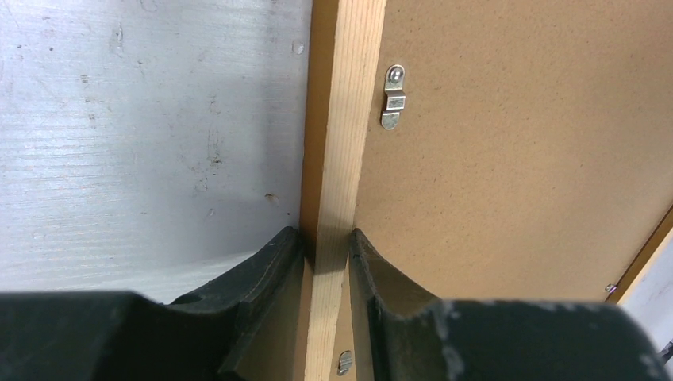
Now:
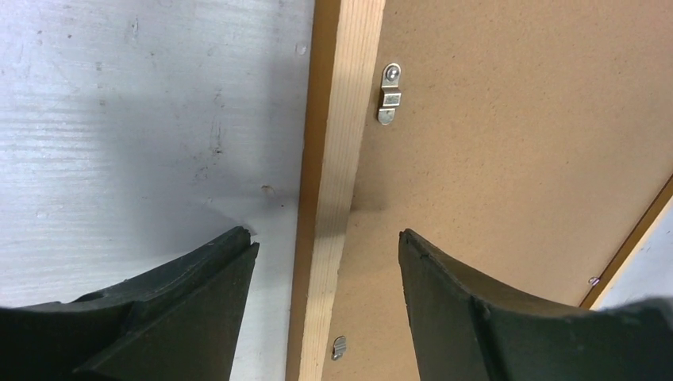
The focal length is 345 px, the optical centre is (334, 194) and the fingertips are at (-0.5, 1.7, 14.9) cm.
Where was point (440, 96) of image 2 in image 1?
[446, 98]
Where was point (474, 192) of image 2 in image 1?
[484, 198]
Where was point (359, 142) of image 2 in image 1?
[361, 148]
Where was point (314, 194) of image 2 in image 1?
[315, 203]
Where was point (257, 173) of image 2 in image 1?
[259, 181]
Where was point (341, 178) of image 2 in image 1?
[344, 187]
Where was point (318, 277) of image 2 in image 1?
[321, 291]
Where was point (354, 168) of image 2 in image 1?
[357, 176]
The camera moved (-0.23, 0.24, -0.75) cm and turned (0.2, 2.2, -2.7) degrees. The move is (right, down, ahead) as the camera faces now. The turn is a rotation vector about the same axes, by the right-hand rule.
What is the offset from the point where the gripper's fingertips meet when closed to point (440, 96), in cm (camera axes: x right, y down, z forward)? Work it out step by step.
Match in image 1: (446, 98)
Lens distortion: small
With the camera's turn undone = (446, 98) rotated by (-0.2, -2.2, 2.7) degrees = (436, 105)
Disparity in y = 105 - 96 = 9 px, too small to triangulate
Depth ≈ 14.8 cm
Right of the camera = (x - centre x) × depth / focal length = (440 - 334) × 14.8 / 345 = 4.5 cm
Down from the camera = (y - centre y) × depth / focal length = (96 - 194) × 14.8 / 345 = -4.2 cm
Offset = (right, down, depth) - fingertips = (4.5, -4.2, 14.8) - (-0.5, 1.7, 14.9) = (5.0, -5.9, -0.1) cm
Would the fingertips close on that exact spot? no
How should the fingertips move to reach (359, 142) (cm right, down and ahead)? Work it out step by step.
Match in image 1: (361, 148)
Lens distortion: small
With the camera's turn undone = (361, 148) rotated by (-0.2, -2.2, 2.7) degrees = (350, 150)
Disparity in x = 350 - 359 = -9 px, too small to triangulate
Depth ≈ 13.2 cm
Right of the camera = (x - centre x) × depth / focal length = (359 - 334) × 13.2 / 345 = 1.0 cm
Down from the camera = (y - centre y) × depth / focal length = (142 - 194) × 13.2 / 345 = -2.0 cm
Offset = (right, down, depth) - fingertips = (1.0, -2.0, 13.2) - (-0.5, 1.7, 14.9) = (1.5, -3.7, -1.7) cm
Would the fingertips close on that exact spot? no
